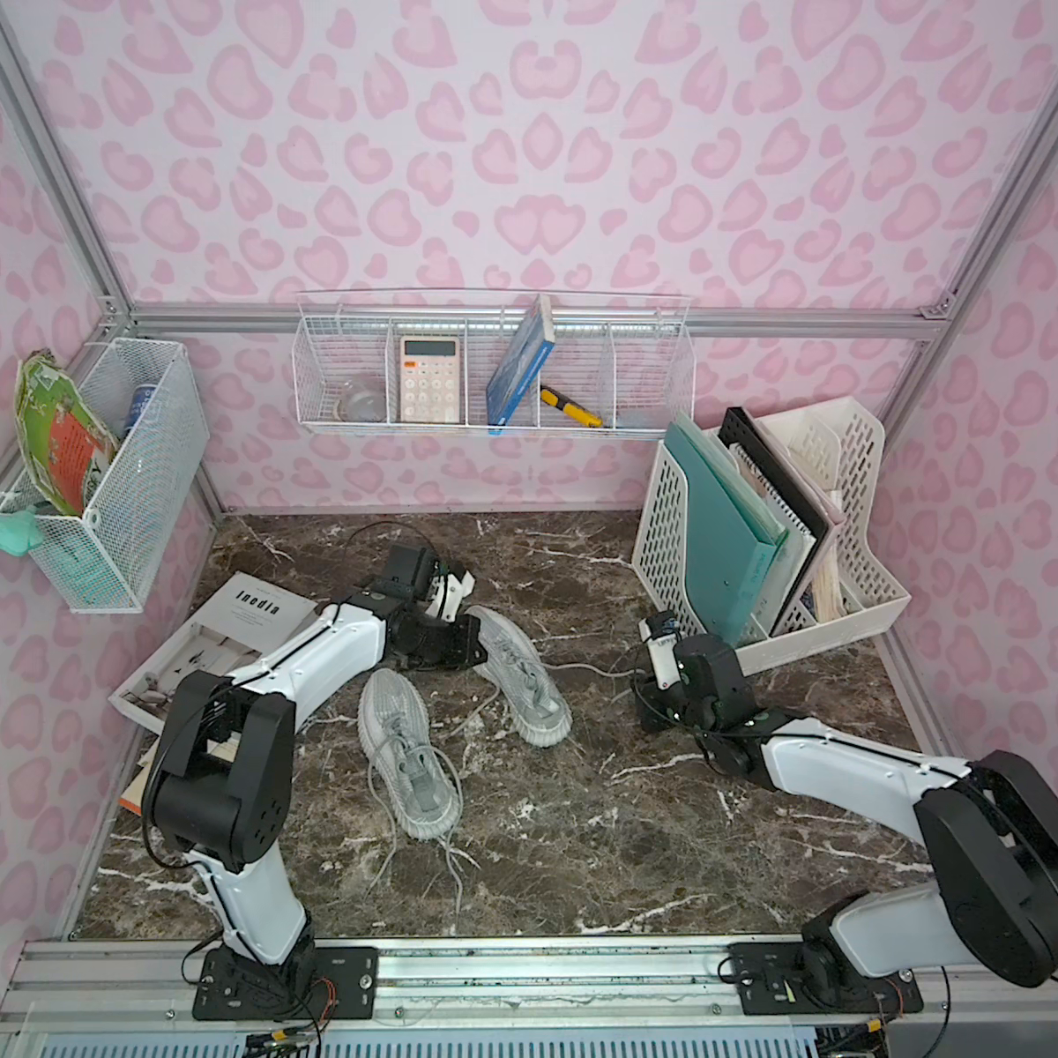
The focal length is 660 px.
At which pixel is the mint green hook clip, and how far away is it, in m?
(15, 533), 0.639 m
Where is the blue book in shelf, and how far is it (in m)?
(527, 352), 0.892 m
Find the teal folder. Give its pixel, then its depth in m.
(736, 537), 0.785 m
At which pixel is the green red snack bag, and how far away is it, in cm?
(64, 443), 76.6 cm
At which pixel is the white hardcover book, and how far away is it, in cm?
(249, 612), 103.4 cm
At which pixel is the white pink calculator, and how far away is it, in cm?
(429, 368), 96.4 cm
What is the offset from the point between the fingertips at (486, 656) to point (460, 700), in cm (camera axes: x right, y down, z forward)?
-3.9, 7.4, 6.0
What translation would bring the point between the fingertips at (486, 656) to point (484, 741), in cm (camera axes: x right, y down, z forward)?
-0.3, 12.4, 1.7
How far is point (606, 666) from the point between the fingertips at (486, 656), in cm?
20.9
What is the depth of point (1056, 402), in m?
0.816
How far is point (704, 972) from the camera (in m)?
0.774
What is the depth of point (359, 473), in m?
1.215
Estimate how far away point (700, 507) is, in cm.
89.2
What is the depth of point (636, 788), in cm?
89.7
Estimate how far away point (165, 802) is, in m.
0.494
